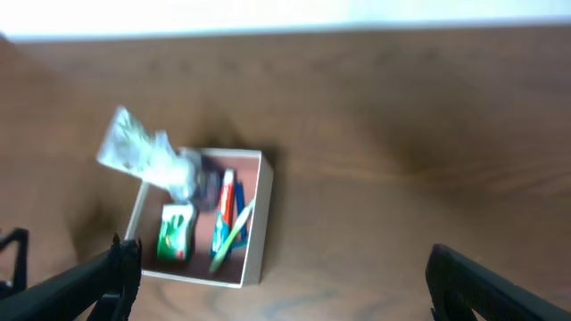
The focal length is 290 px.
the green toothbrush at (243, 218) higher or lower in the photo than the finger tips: Higher
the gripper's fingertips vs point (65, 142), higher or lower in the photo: Lower
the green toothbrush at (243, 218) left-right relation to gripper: Left
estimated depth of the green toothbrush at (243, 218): 475 millimeters
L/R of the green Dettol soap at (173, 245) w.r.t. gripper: Left
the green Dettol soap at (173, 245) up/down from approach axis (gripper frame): Down by 243 millimeters
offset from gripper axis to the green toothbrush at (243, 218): Left by 67 millimeters; down by 213 millimeters
